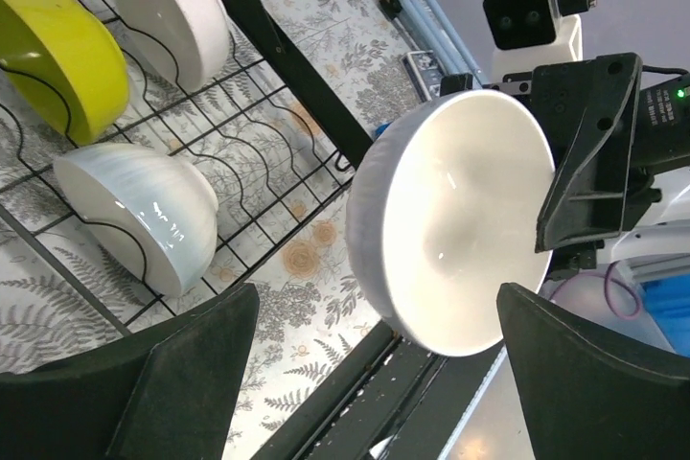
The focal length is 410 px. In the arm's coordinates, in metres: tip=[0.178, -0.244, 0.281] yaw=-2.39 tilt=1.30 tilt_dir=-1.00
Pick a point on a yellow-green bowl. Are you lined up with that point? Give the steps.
Yellow-green bowl: at (47, 38)
Where the gripper would land if lowered straight down: (378, 286)
Offset right in the image ≈ -0.148 m
Offset up in the image ≈ 0.165 m
Image right, in the arm's axes = (cos(yaw), sin(yaw)) = (cos(-2.39), sin(-2.39)) = (-0.731, -0.683)
Image up, in the arm's axes = (-sin(yaw), cos(yaw)) = (0.683, -0.731)
Move = offset right · image right + offset up · image up = -0.148 · (-0.731, -0.683) + 0.165 · (0.683, -0.731) = (0.221, -0.020) m
Target = tip + move = (0.178, -0.244) + (0.221, -0.020) = (0.399, -0.264) m
Length of the move = √(0.221² + (-0.020)²) = 0.222 m
Lined up (within 0.02 m)? 0.222 ≥ 0.02, so no
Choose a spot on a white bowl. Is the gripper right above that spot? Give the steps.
White bowl: at (188, 24)
Where the gripper would land if lowered straight down: (378, 286)
Offset right in the image ≈ -0.078 m
Offset up in the image ≈ 0.229 m
Image right, in the arm's axes = (cos(yaw), sin(yaw)) = (cos(-2.39), sin(-2.39)) = (-0.731, -0.683)
Image up, in the arm's axes = (-sin(yaw), cos(yaw)) = (0.683, -0.731)
Move = offset right · image right + offset up · image up = -0.078 · (-0.731, -0.683) + 0.229 · (0.683, -0.731) = (0.213, -0.114) m
Target = tip + move = (0.178, -0.244) + (0.213, -0.114) = (0.391, -0.358) m
Length of the move = √(0.213² + (-0.114)²) = 0.242 m
Lined up (within 0.02 m)? 0.242 ≥ 0.02, so no
